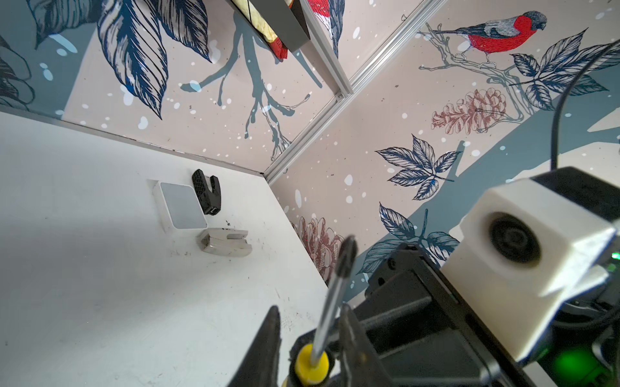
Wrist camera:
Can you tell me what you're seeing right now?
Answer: I see a white tabletop with a few small items on it, my gripper in the foreground, and walls patterned with leaves, branches and birds.
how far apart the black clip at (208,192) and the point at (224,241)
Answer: ~11.3 cm
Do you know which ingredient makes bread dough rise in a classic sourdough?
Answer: A sourdough starter with wild yeast
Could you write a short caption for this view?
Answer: A robot gripper at work over a white table beside botanical wallpaper.
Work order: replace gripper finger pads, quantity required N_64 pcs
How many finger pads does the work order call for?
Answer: N_64 pcs
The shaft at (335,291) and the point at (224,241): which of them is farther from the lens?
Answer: the point at (224,241)
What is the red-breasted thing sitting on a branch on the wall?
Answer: It's a picture of a bird.
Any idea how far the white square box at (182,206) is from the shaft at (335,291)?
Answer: ~41.6 cm
